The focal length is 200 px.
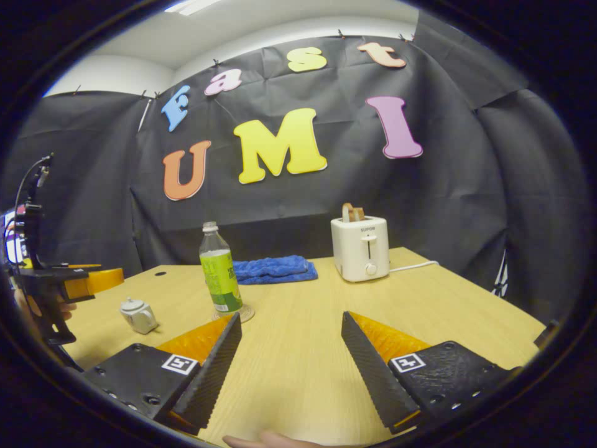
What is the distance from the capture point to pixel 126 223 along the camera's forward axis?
95.4 centimetres

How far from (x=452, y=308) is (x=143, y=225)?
57.60 inches

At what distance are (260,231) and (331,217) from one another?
10.99 inches

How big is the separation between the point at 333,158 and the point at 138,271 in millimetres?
1372

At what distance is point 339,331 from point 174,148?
4.002 ft

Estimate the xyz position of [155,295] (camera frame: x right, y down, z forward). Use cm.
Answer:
(-44.6, 25.3, 46.5)

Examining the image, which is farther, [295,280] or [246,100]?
[246,100]

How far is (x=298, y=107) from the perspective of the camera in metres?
0.714

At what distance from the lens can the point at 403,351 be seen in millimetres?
74

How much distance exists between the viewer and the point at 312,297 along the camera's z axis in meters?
0.418

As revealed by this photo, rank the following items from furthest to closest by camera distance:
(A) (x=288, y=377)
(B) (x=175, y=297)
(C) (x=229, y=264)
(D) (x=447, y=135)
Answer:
1. (D) (x=447, y=135)
2. (B) (x=175, y=297)
3. (C) (x=229, y=264)
4. (A) (x=288, y=377)

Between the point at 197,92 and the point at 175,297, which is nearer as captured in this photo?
the point at 175,297

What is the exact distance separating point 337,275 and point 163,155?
1.189m

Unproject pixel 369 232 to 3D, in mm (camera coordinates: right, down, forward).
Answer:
(158, 21, 426)

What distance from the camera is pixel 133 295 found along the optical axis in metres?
0.462

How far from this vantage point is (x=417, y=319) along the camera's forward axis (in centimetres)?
24.7

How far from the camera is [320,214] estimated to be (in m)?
0.700

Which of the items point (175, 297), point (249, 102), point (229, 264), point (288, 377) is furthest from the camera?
point (249, 102)

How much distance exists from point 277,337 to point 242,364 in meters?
0.085

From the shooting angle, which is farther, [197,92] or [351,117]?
[197,92]

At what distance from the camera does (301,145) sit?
2.325 ft

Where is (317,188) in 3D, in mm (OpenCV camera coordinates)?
(68, -143, 700)

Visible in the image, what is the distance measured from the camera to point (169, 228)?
907mm
